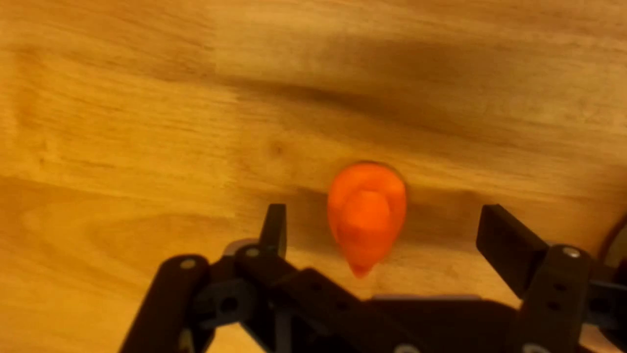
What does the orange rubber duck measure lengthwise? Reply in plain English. Roughly 53 millimeters at its longest.
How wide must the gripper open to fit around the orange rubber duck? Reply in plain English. I'd estimate 35 millimeters.
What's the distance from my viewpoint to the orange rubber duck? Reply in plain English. I'd estimate 155 millimeters.
